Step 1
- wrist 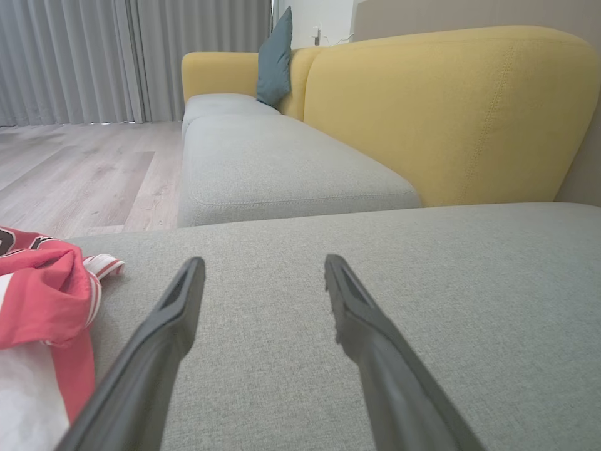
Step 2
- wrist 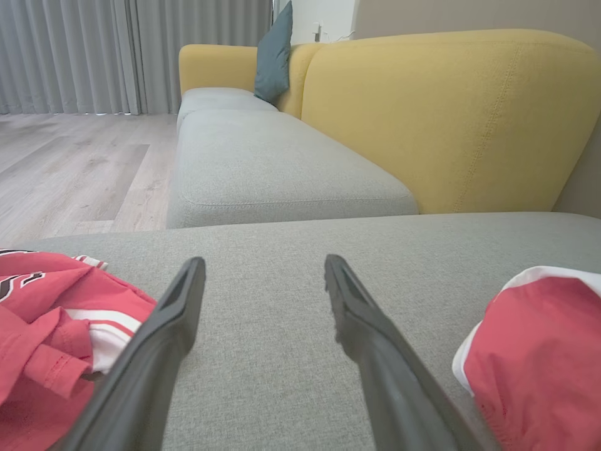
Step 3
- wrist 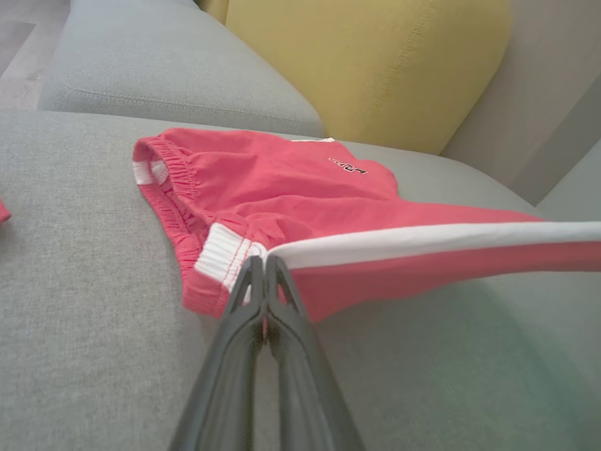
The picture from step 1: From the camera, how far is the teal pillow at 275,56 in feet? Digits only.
5.9
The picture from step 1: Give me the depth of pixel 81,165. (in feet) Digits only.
6.0
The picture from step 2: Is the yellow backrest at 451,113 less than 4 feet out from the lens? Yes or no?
yes
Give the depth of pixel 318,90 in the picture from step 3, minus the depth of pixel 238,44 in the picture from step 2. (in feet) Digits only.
-8.3
